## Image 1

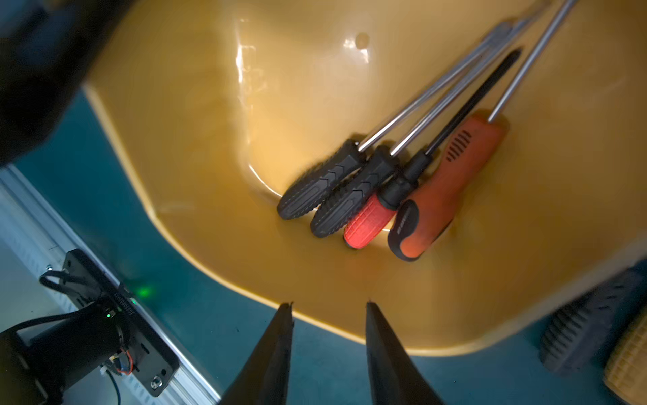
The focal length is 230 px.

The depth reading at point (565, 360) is 13.8 centimetres.
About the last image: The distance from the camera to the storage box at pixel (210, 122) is 12.9 centimetres.
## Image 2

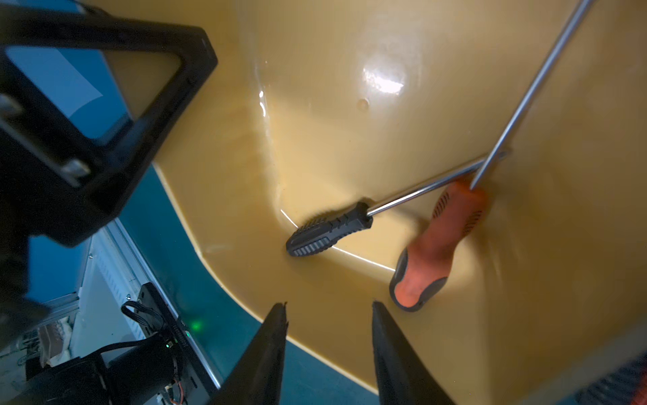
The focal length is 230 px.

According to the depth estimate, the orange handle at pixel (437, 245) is 11.7 centimetres from the camera.
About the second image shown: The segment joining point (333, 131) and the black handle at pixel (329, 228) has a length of 5.7 centimetres.
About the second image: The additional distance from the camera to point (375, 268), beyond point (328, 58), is 3.9 centimetres.
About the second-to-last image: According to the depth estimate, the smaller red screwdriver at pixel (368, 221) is 13.9 centimetres from the camera.
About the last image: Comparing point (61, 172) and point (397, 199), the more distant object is point (397, 199).
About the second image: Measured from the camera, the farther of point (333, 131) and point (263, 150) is point (263, 150).
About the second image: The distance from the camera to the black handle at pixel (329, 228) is 14.8 centimetres.
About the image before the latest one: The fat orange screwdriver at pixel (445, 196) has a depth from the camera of 12.0 centimetres.
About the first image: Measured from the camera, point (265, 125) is 14.6 centimetres away.
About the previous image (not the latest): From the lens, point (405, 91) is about 12.2 centimetres away.
